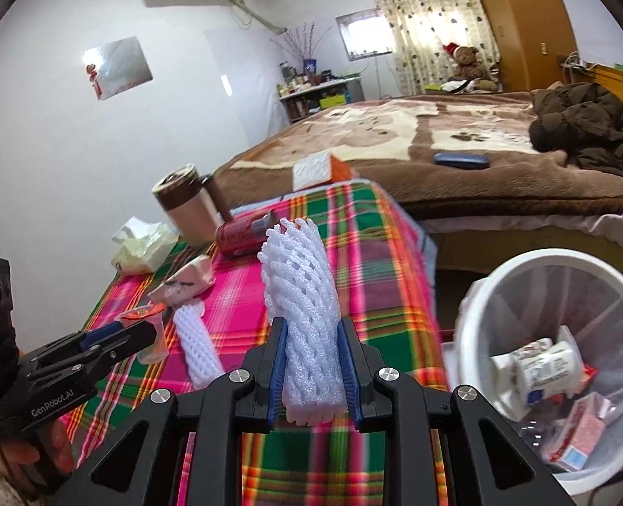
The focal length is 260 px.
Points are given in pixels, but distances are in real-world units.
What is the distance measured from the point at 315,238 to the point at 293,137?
108.9 cm

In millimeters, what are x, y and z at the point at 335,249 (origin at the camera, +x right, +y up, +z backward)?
(29, 4, -311)

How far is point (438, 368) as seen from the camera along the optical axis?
166mm

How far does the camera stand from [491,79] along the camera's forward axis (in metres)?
1.504

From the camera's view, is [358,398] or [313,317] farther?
[313,317]

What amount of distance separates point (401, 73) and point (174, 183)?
8.074 feet

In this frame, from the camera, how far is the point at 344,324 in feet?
0.357

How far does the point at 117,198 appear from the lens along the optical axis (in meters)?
1.073

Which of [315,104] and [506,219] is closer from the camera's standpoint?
[506,219]

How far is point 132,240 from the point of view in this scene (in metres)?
0.428

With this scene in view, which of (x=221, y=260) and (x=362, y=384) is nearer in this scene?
(x=362, y=384)

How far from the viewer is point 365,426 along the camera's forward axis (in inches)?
2.49

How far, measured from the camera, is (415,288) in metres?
0.236

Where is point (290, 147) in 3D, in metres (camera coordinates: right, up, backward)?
(-0.085, 0.423, -0.993)

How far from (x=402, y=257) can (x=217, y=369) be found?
21.4 centimetres

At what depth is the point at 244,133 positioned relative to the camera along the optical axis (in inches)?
73.99

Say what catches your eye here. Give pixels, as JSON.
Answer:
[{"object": "foam net", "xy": [302, 311]}]

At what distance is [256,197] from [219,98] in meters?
1.469
